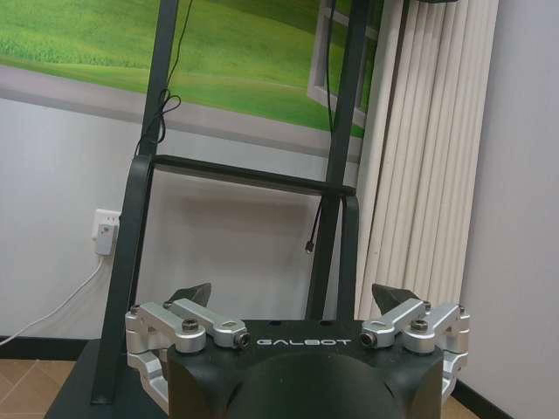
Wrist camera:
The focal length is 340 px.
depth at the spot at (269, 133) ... 1.072 m
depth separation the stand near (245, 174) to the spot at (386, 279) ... 0.253 m
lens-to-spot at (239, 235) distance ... 1.066 m
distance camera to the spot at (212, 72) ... 1.021 m
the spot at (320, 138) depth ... 1.112 m
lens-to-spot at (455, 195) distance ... 1.067 m
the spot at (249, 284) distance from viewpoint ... 1.083 m
